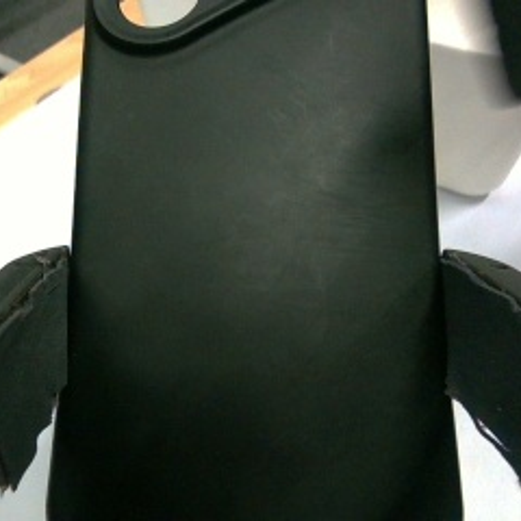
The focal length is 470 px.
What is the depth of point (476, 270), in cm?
7.9
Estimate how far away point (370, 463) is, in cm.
8.0
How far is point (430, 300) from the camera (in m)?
0.083
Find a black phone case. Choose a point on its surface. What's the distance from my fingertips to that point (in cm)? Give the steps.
Where the fingertips would meet: at (248, 292), depth ≈ 11.4 cm
Black phone case: at (255, 407), depth ≈ 8.1 cm
Ahead = object depth − fingertip depth = 8.1 − 11.4 = -3.3 cm
Right of the fingertips ≈ -0.2 cm
Down from the fingertips ≈ 1.8 cm
Distance = √(ahead² + right² + down²) = √((-3.3)² + (-0.2)² + 1.8²) = 3.8 cm
